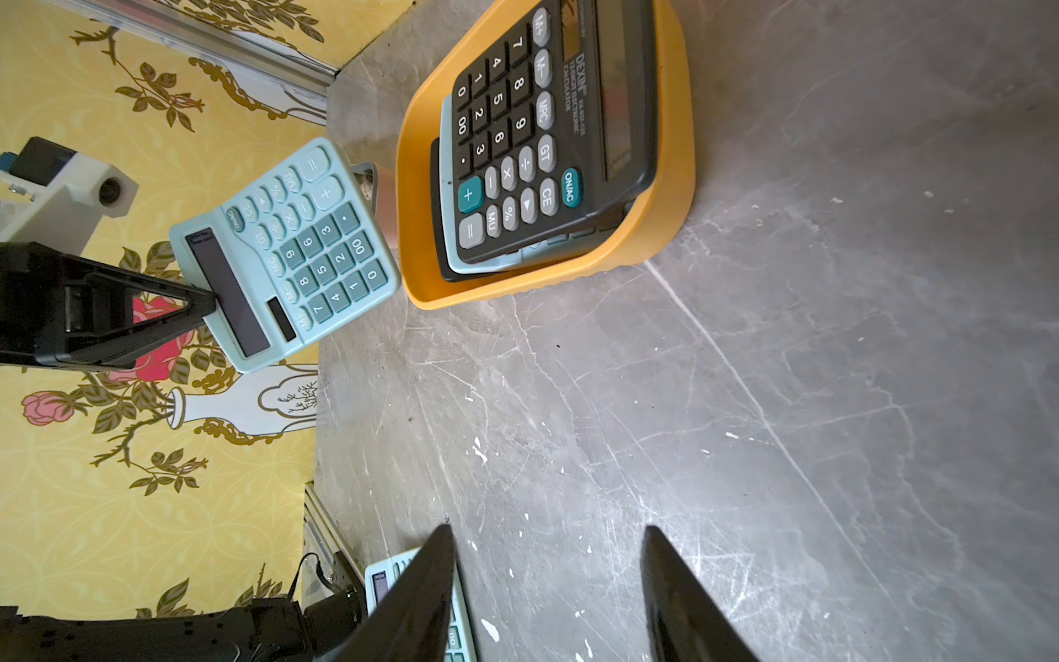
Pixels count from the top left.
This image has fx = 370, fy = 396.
Before I do anything, I need to know how wide the pale blue calculator near (288, 251) is. Use centimeters. Tell me briefly.
Looks like 13.8 centimetres.

I want to know how far the pale blue calculator near (288, 251) is from the camera. Use centimeters. Answer in a sentence.
That's 29.0 centimetres.

What's the distance to the black calculator near (556, 95) from the camera position, in centimeters? Tell me briefly.
Around 19.4 centimetres.

